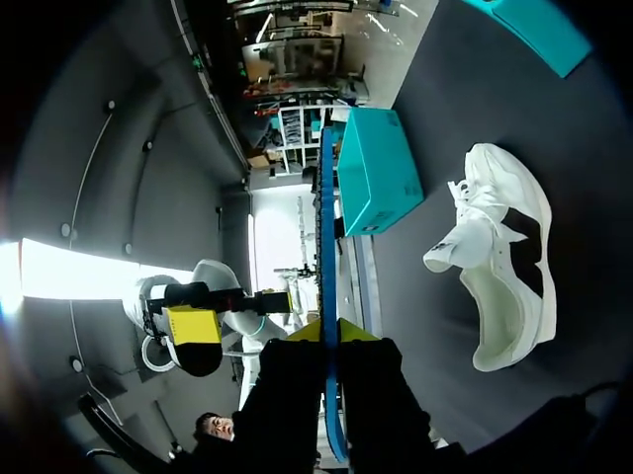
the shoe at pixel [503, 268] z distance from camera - 0.15 m.
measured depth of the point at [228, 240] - 4.65 m.
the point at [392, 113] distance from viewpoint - 0.51 m.
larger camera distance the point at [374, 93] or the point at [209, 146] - The point at [209, 146].
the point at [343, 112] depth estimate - 2.96 m.
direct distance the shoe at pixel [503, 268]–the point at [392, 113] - 0.54 m.
